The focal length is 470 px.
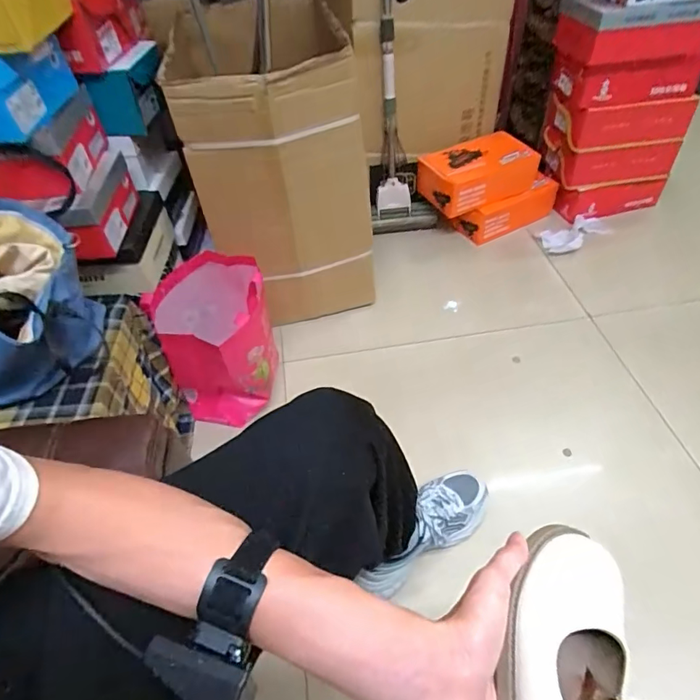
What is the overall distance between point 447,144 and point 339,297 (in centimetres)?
57.5

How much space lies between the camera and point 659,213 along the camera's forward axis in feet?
4.421

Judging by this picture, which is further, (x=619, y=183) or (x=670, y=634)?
(x=619, y=183)

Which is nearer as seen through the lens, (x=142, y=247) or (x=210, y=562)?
(x=210, y=562)

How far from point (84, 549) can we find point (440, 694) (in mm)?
234

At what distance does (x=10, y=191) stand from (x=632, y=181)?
5.022ft

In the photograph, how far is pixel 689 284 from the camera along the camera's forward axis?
122.4cm

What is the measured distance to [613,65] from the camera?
1.129 meters

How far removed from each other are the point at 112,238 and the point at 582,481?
3.397ft

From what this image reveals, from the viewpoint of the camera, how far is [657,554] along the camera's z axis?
2.805 feet

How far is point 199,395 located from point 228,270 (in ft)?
1.001

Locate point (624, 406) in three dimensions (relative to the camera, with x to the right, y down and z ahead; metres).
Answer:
(0.540, 0.111, 0.933)

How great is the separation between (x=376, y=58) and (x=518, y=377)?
854 millimetres

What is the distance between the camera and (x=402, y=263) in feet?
4.676

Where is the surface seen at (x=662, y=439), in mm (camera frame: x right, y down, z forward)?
(578, 165, 875)

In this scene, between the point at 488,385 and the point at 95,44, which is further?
the point at 488,385

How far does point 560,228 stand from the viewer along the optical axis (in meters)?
1.427

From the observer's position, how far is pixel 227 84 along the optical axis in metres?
0.815

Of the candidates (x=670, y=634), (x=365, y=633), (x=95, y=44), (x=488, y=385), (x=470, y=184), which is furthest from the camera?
(x=470, y=184)

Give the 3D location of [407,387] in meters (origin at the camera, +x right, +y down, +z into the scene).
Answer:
(0.143, 0.094, 1.173)

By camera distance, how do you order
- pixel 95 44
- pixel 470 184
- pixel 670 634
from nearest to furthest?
pixel 670 634 < pixel 95 44 < pixel 470 184

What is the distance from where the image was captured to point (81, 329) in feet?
2.375

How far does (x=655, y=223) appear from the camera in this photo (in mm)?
1339
